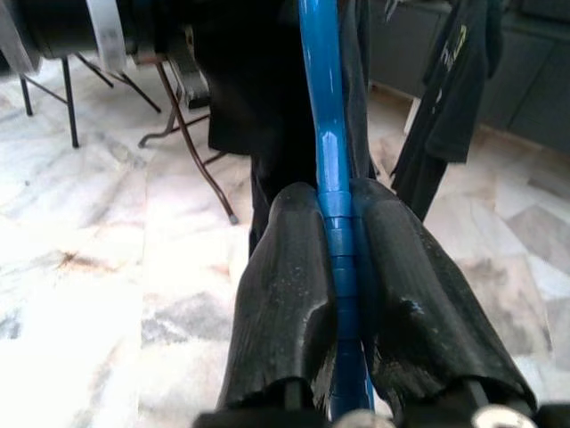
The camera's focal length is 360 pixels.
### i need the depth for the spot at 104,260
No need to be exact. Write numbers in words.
One thousand one hundred thirty-seven millimetres

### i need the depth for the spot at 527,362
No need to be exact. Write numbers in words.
Nine hundred sixteen millimetres

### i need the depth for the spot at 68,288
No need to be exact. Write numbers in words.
One thousand fifty-two millimetres

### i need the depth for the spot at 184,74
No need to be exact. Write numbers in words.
One hundred seventy-four millimetres

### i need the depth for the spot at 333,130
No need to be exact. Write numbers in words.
Ninety-three millimetres

